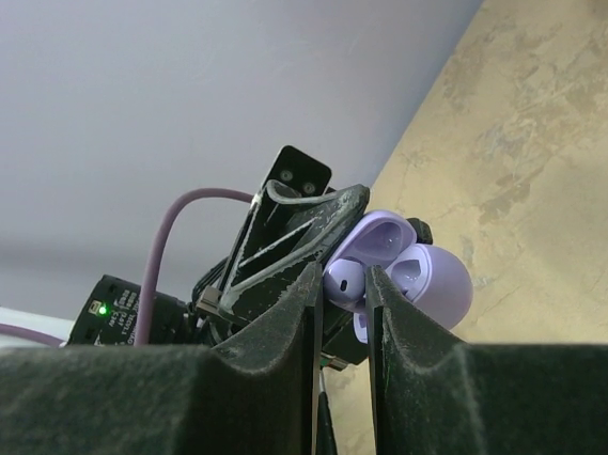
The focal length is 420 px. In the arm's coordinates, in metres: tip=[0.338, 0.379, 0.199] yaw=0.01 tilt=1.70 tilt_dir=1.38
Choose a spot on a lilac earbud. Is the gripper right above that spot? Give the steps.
Lilac earbud: at (345, 275)
Where the gripper would land: (345, 272)
Error right in the picture ~ 0.002 m
Error up in the picture ~ -0.005 m
Picture right, in the arm's axes = (cos(yaw), sin(yaw)) = (cos(0.01), sin(0.01)) = (1.000, 0.010)
Picture up, in the arm's axes = (-sin(yaw), cos(yaw)) = (-0.010, 1.000)
Move = error right * picture right + error up * picture up = 0.002 * (1.000, 0.010) + (-0.005) * (-0.010, 1.000) = (0.002, -0.005) m
Target = tip + move = (0.338, 0.379) + (0.002, -0.005) = (0.340, 0.374) m
Distance to move = sqrt(0.002**2 + (-0.005)**2) = 0.005 m
Lined up (within 0.02 m)? 0.005 < 0.02, so yes
